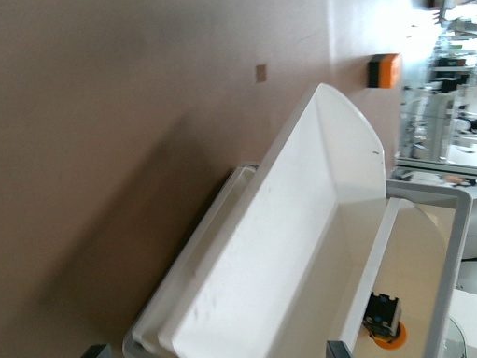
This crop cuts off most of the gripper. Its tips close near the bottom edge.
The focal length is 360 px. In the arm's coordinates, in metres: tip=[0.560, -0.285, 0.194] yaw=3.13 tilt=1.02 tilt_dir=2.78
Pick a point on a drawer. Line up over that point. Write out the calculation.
Drawer: at (298, 245)
Where the gripper would land: (4, 244)
Gap right in the picture: about 0.205 m
Gap up in the picture: about -0.053 m
Picture right, in the arm's axes = (cos(yaw), sin(yaw)) = (cos(3.13), sin(3.13)) = (-1.000, 0.012)
Picture up, in the arm's axes = (-sin(yaw), cos(yaw)) = (-0.012, -1.000)
Move = gap right * picture right + gap up * picture up = 0.205 * (-1.000, 0.012) + (-0.053) * (-0.012, -1.000) = (-0.204, 0.055) m
New position = tip + move = (0.560, -0.285) + (-0.204, 0.055) = (0.356, -0.230) m
Length of the move = sqrt((-0.204)^2 + 0.055^2) = 0.211 m
Lined up already (within 0.02 m)? 0.211 >= 0.02, so no
